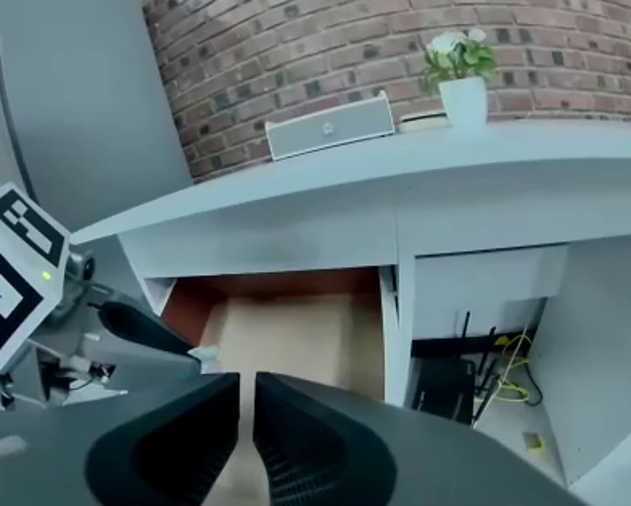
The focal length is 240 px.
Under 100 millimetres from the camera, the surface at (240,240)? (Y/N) N
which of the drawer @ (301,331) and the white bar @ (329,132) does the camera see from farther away the white bar
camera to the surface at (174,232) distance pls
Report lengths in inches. 8.7 inches
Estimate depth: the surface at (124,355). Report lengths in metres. 0.118 metres
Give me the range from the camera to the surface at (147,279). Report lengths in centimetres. 27.0 centimetres
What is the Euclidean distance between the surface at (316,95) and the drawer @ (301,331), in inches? 23.7 inches
